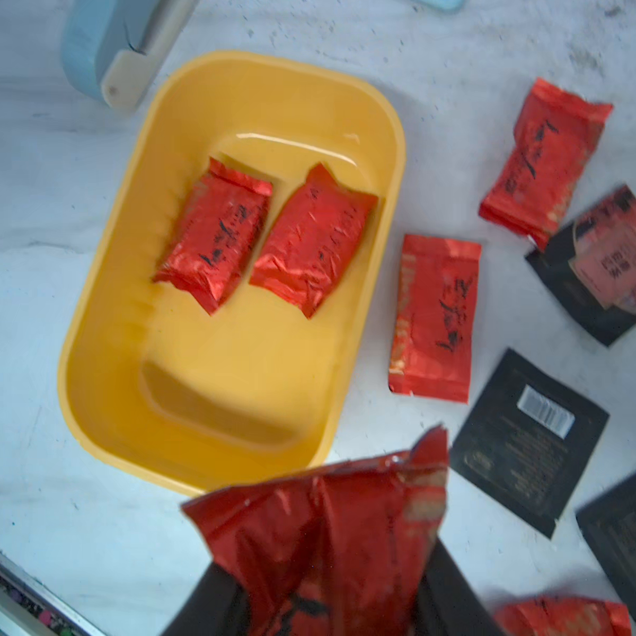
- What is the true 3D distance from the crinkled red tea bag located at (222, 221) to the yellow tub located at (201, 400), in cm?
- roughly 12.2 centimeters
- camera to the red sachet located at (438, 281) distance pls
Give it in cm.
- The camera is 25.2 centimeters from the red sachet located at (438, 281).
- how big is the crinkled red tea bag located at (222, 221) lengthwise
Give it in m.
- Around 0.091 meters, longest side.
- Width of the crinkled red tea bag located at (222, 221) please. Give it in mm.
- I'd put it at 55 millimeters.
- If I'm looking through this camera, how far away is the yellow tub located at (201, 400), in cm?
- The yellow tub located at (201, 400) sits about 26.0 centimeters away.
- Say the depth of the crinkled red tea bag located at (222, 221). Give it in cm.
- Close to 25.6 centimeters.
